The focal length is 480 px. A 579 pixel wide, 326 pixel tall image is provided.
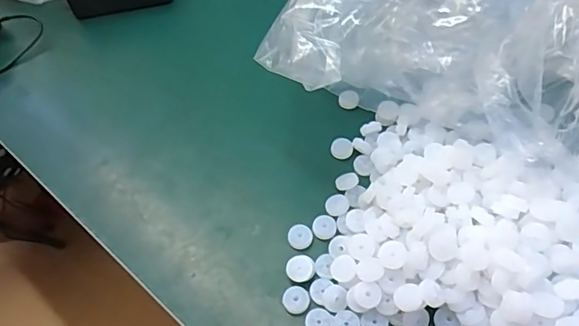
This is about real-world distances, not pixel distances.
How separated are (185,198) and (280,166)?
9.7 centimetres

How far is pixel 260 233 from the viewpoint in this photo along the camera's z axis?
0.42 meters

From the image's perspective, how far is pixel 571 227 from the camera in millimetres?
351

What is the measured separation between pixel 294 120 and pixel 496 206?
0.23 meters

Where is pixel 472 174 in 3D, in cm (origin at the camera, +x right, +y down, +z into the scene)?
(15.3, 1.0, 39.7)

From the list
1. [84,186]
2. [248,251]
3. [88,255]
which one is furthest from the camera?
[88,255]

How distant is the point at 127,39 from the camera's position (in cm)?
64.9

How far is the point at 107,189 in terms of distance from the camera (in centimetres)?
47.9

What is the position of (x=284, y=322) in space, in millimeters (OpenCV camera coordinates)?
(-4, 127, 375)

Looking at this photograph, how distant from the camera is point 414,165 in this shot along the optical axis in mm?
416

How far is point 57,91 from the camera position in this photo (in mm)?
603

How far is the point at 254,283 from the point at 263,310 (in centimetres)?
2.4

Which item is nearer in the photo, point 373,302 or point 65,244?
point 373,302

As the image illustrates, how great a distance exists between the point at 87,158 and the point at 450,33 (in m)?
0.38

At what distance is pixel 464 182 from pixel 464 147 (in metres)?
0.04

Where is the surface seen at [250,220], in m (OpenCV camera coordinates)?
(-0.035, 0.053, 0.433)

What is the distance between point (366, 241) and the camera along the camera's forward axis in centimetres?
38.1

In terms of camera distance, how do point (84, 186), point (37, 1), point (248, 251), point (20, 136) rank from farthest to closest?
1. point (37, 1)
2. point (20, 136)
3. point (84, 186)
4. point (248, 251)

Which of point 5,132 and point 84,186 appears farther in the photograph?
point 5,132

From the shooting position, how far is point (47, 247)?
133.9cm

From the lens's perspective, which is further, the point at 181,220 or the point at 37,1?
the point at 37,1

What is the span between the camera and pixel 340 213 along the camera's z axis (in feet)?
1.38

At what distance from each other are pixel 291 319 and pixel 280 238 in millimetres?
72
